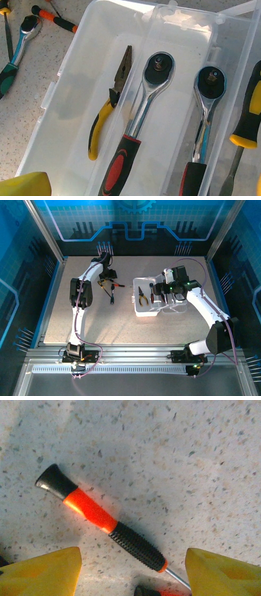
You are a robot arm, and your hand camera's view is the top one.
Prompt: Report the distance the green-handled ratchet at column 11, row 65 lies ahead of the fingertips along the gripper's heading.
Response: 25.4 cm

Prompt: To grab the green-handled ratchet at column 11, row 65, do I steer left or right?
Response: left

